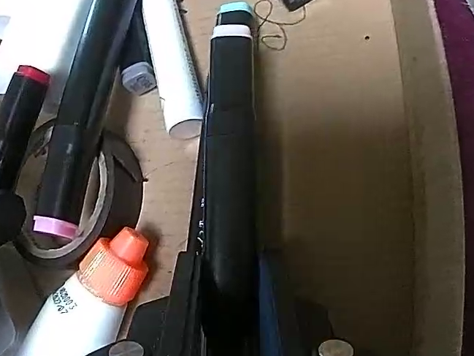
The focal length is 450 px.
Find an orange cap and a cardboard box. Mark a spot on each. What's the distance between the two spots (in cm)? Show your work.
Orange cap: pixel (115, 270), depth ≈ 13.6 cm
Cardboard box: pixel (358, 142), depth ≈ 14.2 cm
Offset in the image plane ≈ 8.8 cm
Depth offset = 14.2 − 13.6 = 0.6 cm
Total distance = √(offset in the image plane² + depth offset²) = √(8.8² + 0.6²) = 8.8 cm
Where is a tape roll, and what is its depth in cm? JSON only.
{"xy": [115, 198], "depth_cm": 15.0}
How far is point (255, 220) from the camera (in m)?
0.12
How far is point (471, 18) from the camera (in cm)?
14.9
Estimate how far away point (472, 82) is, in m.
0.14
